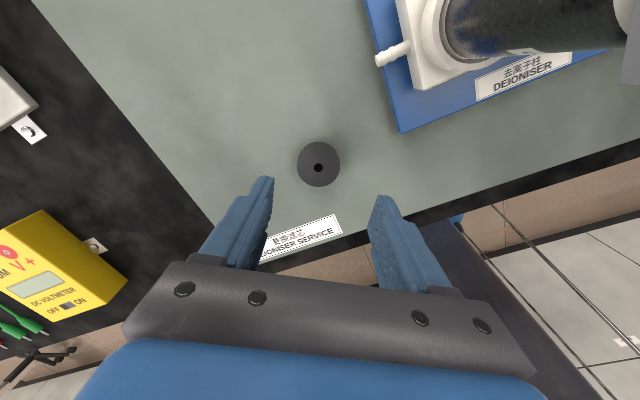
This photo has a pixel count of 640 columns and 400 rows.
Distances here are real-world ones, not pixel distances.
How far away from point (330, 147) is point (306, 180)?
3.8 centimetres

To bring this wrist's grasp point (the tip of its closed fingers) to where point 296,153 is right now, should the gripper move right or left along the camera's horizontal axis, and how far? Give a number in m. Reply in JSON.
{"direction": "left", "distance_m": 0.026}

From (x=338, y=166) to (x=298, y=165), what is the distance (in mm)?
37

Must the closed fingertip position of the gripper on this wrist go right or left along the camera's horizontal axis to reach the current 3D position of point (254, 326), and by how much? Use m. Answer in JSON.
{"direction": "left", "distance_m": 0.017}

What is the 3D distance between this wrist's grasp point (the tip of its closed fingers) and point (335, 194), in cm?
10.1

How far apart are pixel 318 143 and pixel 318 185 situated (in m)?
0.040

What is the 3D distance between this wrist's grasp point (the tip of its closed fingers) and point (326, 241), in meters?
0.142

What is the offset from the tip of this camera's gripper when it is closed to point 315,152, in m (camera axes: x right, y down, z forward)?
(-0.006, -0.045, 0.052)

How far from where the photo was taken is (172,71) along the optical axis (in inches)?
7.69

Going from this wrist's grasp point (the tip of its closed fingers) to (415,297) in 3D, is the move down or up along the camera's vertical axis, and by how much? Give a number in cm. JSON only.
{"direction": "down", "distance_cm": 2.6}

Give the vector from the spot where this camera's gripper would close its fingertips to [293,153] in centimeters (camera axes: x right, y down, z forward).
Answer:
(-2.9, -5.0, 7.7)

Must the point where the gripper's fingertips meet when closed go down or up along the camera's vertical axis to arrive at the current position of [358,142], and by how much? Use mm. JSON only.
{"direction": "up", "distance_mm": 59}

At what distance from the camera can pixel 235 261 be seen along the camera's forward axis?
8.0 cm

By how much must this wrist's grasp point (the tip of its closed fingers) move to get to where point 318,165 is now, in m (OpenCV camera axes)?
(-0.004, -0.037, 0.076)

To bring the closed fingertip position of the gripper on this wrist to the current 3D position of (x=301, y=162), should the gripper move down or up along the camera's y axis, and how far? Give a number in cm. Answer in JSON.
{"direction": "up", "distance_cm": 3.7}

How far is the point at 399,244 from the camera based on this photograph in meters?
0.106

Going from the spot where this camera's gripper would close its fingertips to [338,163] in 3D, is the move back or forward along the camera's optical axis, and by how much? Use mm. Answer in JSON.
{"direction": "forward", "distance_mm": 57}

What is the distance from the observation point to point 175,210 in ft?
0.901

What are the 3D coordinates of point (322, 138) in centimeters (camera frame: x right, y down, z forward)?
(0.2, -6.0, 22.3)

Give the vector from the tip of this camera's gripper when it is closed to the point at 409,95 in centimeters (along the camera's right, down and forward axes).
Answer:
(7.2, -9.0, 3.7)
